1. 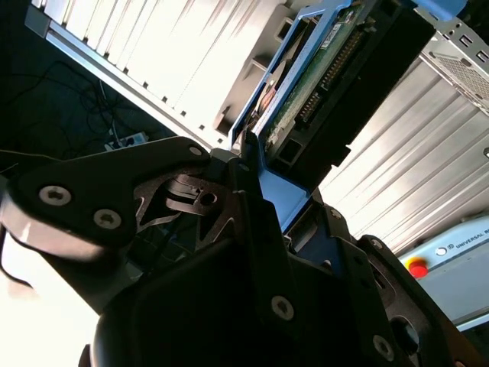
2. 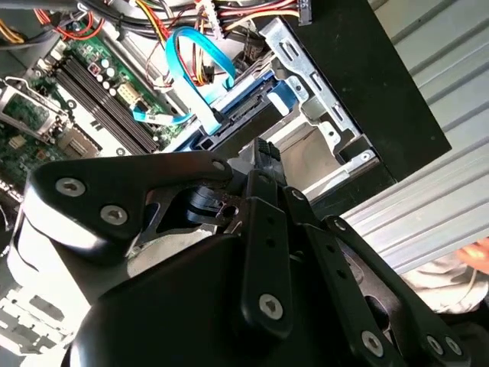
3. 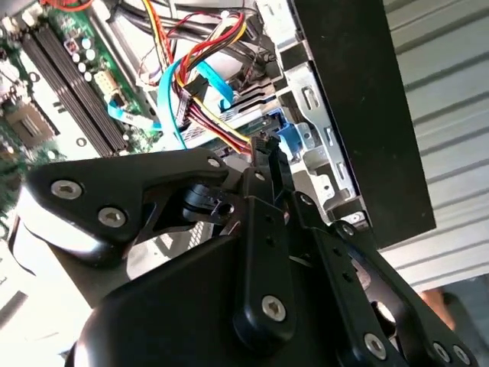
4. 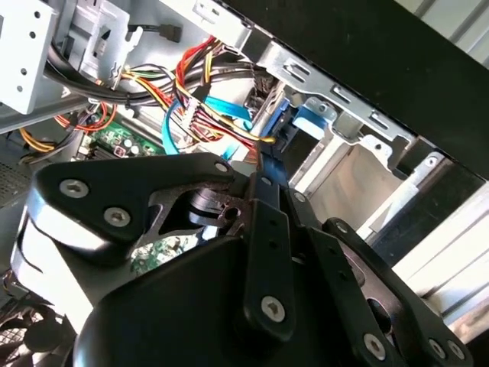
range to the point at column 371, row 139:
0.155 m
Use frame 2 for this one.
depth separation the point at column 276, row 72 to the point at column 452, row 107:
0.144 m
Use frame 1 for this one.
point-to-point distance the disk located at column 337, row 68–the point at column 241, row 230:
0.079 m
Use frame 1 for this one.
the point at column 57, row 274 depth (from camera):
0.065 m
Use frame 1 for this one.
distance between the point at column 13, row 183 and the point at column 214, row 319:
0.054 m
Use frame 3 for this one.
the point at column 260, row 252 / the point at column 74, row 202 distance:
0.046 m
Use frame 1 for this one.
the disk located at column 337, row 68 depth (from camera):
0.122 m
